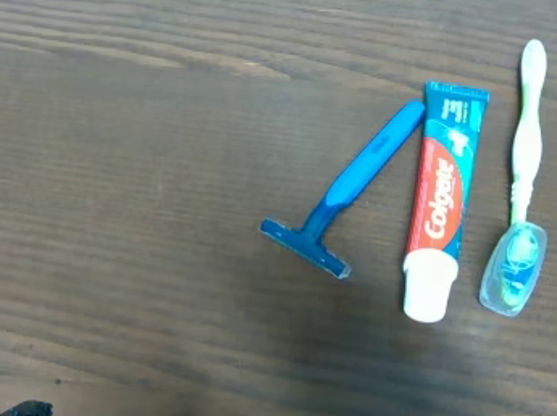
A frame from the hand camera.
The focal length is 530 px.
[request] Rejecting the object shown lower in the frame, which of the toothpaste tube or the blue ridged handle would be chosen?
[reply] the toothpaste tube
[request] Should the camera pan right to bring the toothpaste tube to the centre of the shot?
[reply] yes
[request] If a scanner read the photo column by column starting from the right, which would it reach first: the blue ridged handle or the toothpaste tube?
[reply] the toothpaste tube
